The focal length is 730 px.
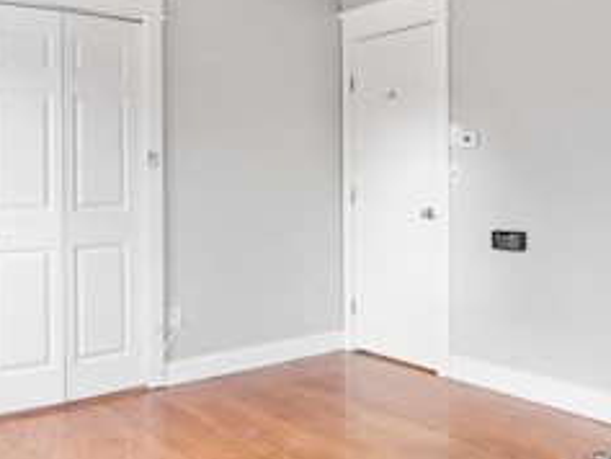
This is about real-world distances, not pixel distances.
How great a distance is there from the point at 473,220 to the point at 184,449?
1997mm

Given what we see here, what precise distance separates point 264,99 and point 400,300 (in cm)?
156

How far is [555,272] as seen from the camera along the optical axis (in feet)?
12.3

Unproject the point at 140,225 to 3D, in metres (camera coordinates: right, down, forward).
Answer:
(-0.94, -0.04, 4.20)

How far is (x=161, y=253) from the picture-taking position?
4254 mm

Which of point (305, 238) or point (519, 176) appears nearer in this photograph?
point (519, 176)

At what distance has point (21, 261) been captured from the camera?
3823 mm

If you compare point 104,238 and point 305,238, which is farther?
point 305,238

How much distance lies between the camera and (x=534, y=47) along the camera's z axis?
376 centimetres

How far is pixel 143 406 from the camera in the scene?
3.97 metres

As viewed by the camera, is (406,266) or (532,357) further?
(406,266)

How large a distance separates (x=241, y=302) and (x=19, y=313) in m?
1.32

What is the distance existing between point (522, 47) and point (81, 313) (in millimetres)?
2787

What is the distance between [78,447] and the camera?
3376 mm

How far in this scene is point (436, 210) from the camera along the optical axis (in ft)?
14.3

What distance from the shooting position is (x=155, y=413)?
12.6 feet

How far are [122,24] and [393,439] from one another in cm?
263

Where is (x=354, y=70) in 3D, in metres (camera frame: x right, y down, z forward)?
(0.34, -1.10, 4.89)

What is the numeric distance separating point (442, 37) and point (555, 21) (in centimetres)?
76

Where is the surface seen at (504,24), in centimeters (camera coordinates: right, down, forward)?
(110, -114, 390)

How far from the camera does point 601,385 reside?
3.58 m
